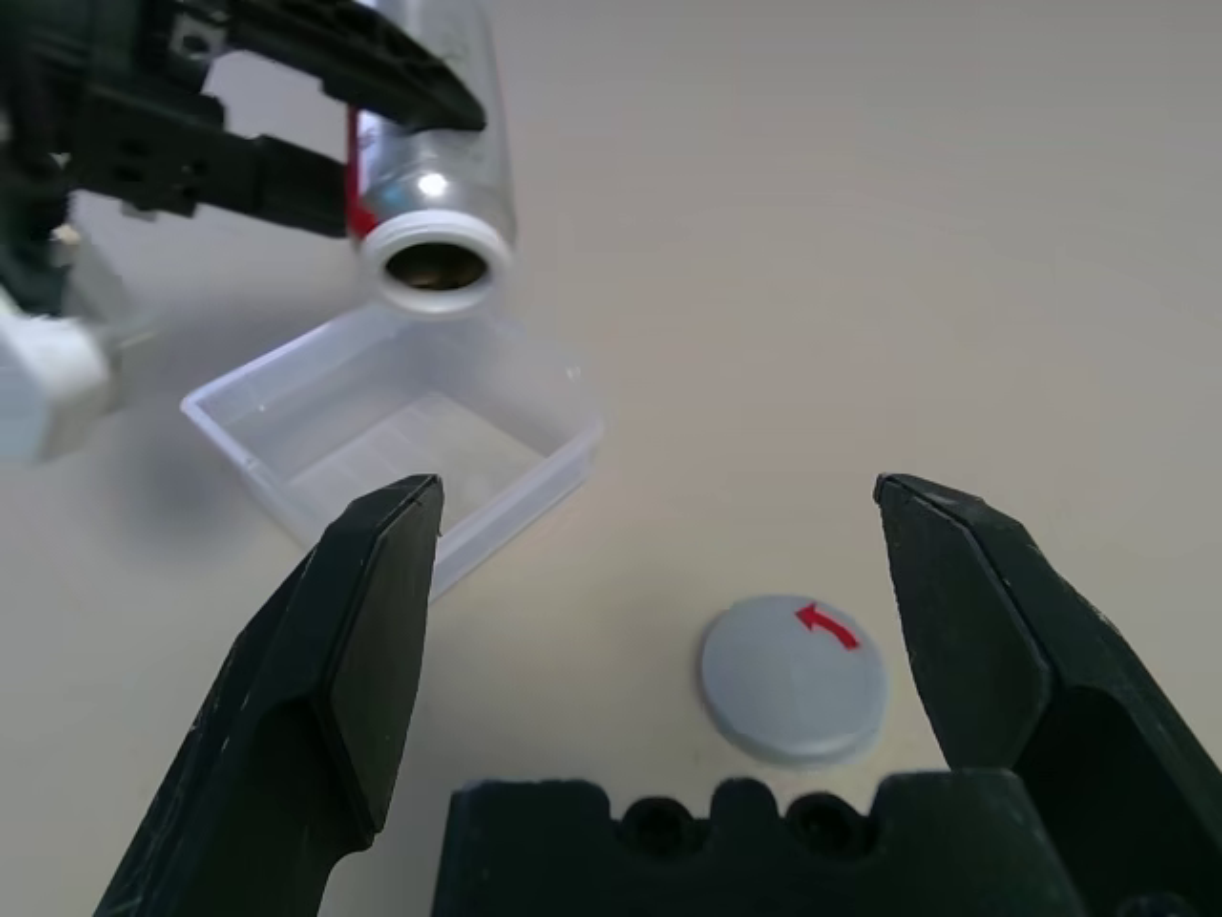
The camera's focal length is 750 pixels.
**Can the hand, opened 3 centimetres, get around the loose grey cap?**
Nope.

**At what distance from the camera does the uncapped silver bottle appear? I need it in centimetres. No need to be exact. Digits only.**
22

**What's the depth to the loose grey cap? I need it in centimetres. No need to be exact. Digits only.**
20

